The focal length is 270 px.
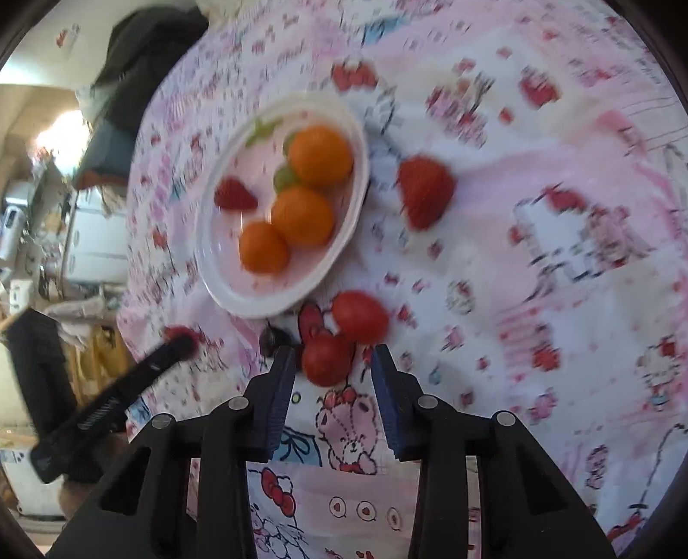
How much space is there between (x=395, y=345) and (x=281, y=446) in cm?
11.9

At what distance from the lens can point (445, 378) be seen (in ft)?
0.402

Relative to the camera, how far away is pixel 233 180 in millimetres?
227

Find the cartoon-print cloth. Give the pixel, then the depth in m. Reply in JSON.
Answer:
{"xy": [516, 258], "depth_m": 0.106}

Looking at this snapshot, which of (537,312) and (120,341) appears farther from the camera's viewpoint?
(120,341)

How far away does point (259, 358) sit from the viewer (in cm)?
21.3

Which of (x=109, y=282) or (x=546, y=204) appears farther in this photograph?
(x=109, y=282)

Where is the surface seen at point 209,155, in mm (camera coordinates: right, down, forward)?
(-160, -150, 266)

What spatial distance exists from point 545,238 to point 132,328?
51.8 cm

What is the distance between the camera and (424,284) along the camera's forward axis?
143 mm

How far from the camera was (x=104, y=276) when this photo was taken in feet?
5.486

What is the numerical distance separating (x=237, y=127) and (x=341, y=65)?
0.481 ft

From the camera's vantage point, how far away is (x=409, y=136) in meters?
0.154

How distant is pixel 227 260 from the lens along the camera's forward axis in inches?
9.47

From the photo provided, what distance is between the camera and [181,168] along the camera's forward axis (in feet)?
1.058

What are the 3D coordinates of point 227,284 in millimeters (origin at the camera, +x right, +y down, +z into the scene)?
(-105, 5, 223)

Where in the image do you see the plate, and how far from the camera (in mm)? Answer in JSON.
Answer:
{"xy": [210, 258], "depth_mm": 240}

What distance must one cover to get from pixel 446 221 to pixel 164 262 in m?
0.349

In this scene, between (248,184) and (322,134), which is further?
(248,184)
